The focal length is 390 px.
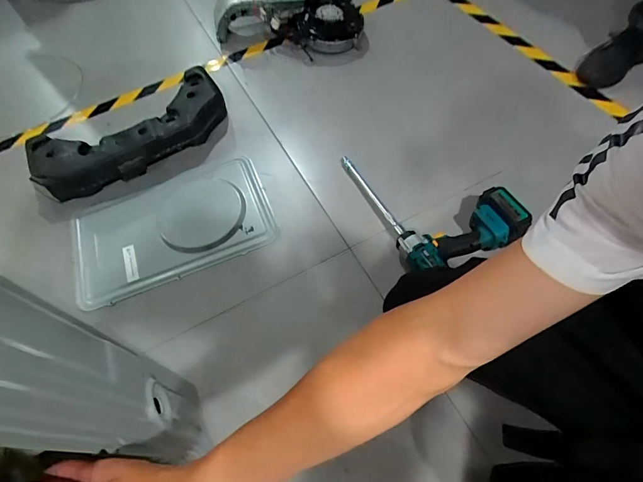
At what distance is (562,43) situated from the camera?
1.034 metres

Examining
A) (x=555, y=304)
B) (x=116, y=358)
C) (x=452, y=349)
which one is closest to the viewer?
(x=555, y=304)

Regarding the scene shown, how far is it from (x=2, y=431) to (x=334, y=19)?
122.2 centimetres

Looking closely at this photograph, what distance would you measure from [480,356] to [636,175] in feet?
0.501

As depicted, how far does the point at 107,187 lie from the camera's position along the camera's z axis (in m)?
0.966

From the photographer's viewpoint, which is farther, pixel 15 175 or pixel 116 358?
pixel 15 175

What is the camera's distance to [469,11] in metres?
1.166

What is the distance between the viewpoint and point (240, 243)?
86.8 cm

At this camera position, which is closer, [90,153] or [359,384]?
[359,384]

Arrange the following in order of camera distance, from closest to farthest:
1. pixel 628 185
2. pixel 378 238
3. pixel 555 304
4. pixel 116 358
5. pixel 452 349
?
pixel 628 185, pixel 555 304, pixel 452 349, pixel 116 358, pixel 378 238

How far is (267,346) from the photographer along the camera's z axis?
0.756 m

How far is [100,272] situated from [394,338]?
780 mm

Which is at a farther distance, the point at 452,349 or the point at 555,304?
the point at 452,349

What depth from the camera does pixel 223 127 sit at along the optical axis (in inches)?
42.03

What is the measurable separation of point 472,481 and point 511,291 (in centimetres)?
49.3

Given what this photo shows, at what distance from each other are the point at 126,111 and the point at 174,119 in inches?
8.01

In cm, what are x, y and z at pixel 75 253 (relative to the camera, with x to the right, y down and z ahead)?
(-56.3, 2.8, 88.3)

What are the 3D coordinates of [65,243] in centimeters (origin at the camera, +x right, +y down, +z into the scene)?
(-62.0, 0.7, 93.5)

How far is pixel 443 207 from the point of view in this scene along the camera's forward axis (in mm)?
859

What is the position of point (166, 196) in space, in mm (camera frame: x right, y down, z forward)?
(-374, -107, 933)

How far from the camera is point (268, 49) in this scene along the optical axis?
1233 mm

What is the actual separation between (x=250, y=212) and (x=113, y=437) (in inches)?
24.10

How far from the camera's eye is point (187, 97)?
1.016 metres
